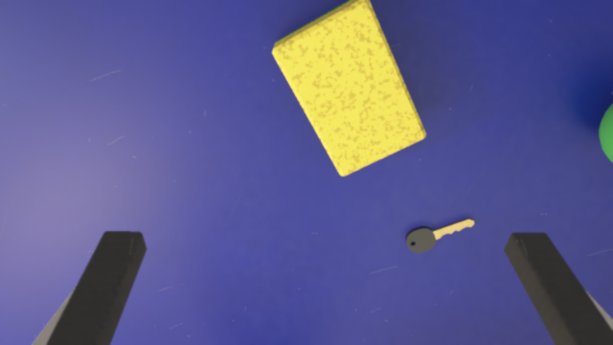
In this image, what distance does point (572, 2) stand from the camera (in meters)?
0.239

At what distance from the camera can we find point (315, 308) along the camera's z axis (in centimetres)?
34.3

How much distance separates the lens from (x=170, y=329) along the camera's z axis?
35.0 cm

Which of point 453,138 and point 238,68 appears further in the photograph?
point 453,138

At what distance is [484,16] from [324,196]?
15.2 centimetres

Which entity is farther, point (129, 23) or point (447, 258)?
point (447, 258)

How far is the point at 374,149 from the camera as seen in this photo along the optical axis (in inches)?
9.78

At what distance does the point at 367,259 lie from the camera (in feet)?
1.053

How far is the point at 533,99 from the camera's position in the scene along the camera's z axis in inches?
10.43

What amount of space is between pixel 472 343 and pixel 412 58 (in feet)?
0.863

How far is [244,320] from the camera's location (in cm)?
34.8

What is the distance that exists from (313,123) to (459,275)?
0.610 ft

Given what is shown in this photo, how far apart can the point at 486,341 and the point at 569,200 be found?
149 millimetres

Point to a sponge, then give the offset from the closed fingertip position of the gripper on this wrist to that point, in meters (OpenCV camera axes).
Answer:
(350, 85), offset (0.019, -0.067, 0.121)

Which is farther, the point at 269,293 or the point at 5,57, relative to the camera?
the point at 269,293

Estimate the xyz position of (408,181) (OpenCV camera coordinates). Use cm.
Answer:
(7.2, 0.6, 29.0)

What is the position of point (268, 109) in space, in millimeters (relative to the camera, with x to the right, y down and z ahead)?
(-24, -40, 265)

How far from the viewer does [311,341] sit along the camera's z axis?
1.183ft

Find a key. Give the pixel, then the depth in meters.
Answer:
[430, 236], 0.308 meters
